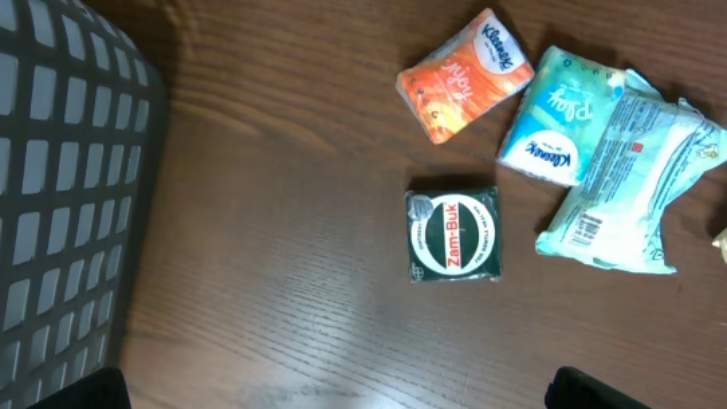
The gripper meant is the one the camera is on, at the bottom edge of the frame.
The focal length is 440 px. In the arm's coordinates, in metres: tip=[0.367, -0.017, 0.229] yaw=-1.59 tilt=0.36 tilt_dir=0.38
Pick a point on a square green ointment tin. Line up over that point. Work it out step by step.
Square green ointment tin: at (454, 217)
Spot straight below the gripper: (379, 246)
Offset right in the image ≈ 0.051 m
Offset up in the image ≈ 0.024 m
Image right, in the arm's axes = (cos(yaw), sin(yaw)) = (cos(-1.59), sin(-1.59)) = (-0.019, -1.000)
Image up, in the arm's axes = (-sin(yaw), cos(yaw)) = (1.000, -0.019)
Move = offset right · image right + offset up · image up = 0.051 · (-0.019, -1.000) + 0.024 · (1.000, -0.019) = (0.023, -0.051) m
New position = tip + move = (0.367, -0.017) + (0.023, -0.051) = (0.390, -0.068) m
Length of the move = √(0.023² + (-0.051)²) = 0.056 m
Lined up to begin with (within 0.02 m)? 0.056 ≥ 0.02, so no
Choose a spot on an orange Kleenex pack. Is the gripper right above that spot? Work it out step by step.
Orange Kleenex pack: at (478, 70)
Spot straight below the gripper: (379, 246)
Offset right in the image ≈ 0.060 m
Offset up in the image ≈ 0.117 m
Image right, in the arm's axes = (cos(yaw), sin(yaw)) = (cos(-1.59), sin(-1.59)) = (-0.019, -1.000)
Image up, in the arm's axes = (-sin(yaw), cos(yaw)) = (1.000, -0.019)
Move = offset right · image right + offset up · image up = 0.060 · (-0.019, -1.000) + 0.117 · (1.000, -0.019) = (0.116, -0.062) m
New position = tip + move = (0.367, -0.017) + (0.116, -0.062) = (0.483, -0.079) m
Length of the move = √(0.116² + (-0.062)²) = 0.132 m
Lined up (within 0.02 m)? 0.132 ≥ 0.02, so no
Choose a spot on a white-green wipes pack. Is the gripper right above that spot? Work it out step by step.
White-green wipes pack: at (661, 144)
Spot straight below the gripper: (379, 246)
Offset right in the image ≈ 0.167 m
Offset up in the image ≈ 0.072 m
Image right, in the arm's axes = (cos(yaw), sin(yaw)) = (cos(-1.59), sin(-1.59)) = (-0.019, -1.000)
Image up, in the arm's axes = (-sin(yaw), cos(yaw)) = (1.000, -0.019)
Move = offset right · image right + offset up · image up = 0.167 · (-0.019, -1.000) + 0.072 · (1.000, -0.019) = (0.069, -0.168) m
New position = tip + move = (0.367, -0.017) + (0.069, -0.168) = (0.436, -0.185) m
Length of the move = √(0.069² + (-0.168)²) = 0.182 m
Lined up (within 0.02 m)? 0.182 ≥ 0.02, so no
